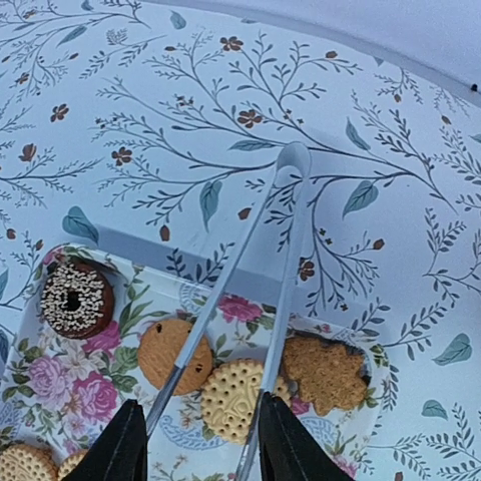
<question>How distant is the chocolate donut at pixel <77, 303> from the gripper fingertips? Tell me briefly.</question>
<answer>Around 11.3 centimeters to the chocolate donut at pixel <77, 303>.</answer>
<question>Looking at the gripper, is the floral tray at pixel <63, 388> off to its left or its right? Tell me briefly.</question>
<answer>For the floral tray at pixel <63, 388>, it's left.</answer>
<question>what is distance of the floral tray at pixel <63, 388> to the camera
Tell me briefly.</question>
<answer>18.5 centimeters.</answer>
